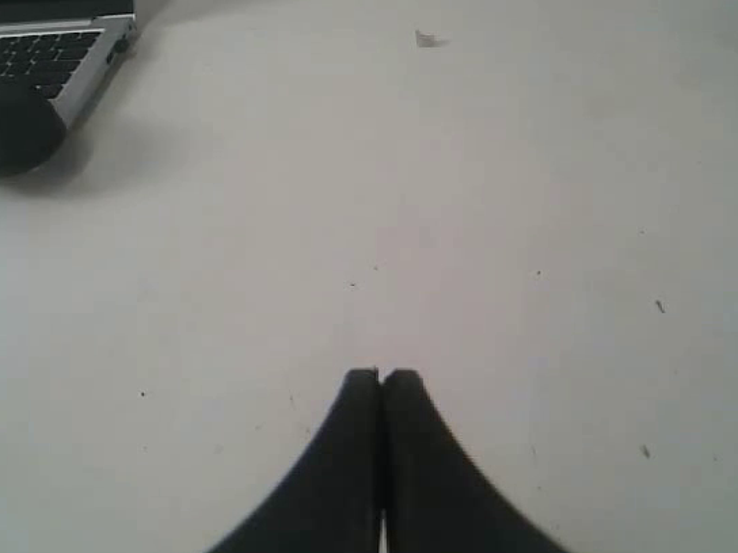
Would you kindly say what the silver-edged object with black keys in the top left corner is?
A laptop
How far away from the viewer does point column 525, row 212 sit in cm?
The depth is 35.3 cm.
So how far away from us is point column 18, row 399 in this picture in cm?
It's about 28.3 cm away.
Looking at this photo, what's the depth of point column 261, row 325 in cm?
About 30.4 cm from the camera.
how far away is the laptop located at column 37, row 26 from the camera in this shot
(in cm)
About 51.4 cm from the camera.
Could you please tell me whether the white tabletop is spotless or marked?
The white tabletop is marked with small dark specks and scuffs.
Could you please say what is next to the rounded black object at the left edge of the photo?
The laptop
